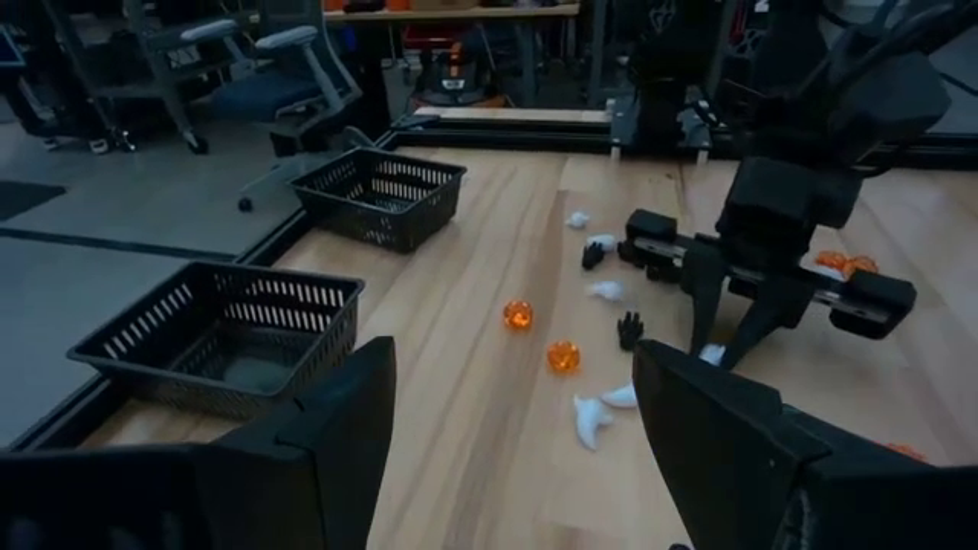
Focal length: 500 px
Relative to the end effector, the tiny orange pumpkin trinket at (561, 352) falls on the right.
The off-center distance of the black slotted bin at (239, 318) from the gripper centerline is 216 millimetres left.
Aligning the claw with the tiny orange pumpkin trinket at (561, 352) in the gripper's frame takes 38 millimetres right and 112 millimetres down.
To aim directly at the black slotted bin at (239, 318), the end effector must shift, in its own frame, down.
